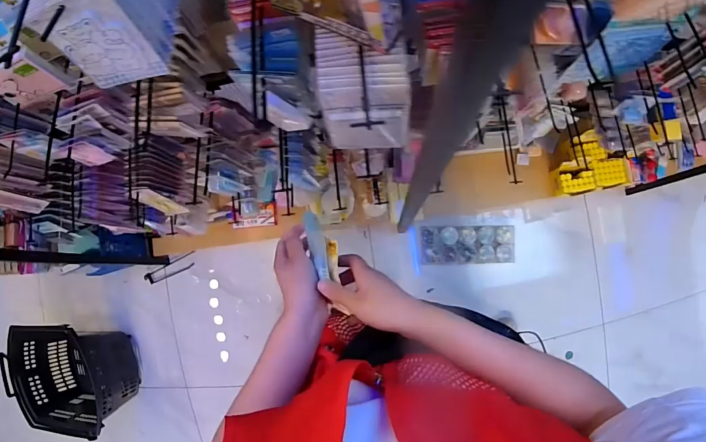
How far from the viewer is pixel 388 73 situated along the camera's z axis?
409mm

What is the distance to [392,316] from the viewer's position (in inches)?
15.92

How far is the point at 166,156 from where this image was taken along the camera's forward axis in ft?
2.586

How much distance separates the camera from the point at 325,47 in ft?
1.347

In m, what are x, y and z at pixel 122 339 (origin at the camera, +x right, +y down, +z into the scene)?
(-0.766, 0.379, 1.157)

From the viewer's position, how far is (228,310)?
3.186m

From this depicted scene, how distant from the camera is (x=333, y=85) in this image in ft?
1.356

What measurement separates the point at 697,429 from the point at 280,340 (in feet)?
1.269

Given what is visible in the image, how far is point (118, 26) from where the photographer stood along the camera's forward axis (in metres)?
0.236

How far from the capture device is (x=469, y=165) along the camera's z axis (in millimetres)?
1288

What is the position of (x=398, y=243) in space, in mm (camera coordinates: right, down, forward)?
(146, 70, 1311)

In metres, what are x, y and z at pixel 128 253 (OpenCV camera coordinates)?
(-0.690, 0.102, 1.122)

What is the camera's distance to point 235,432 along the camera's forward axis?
0.959ft

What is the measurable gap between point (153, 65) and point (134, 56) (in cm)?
2.0
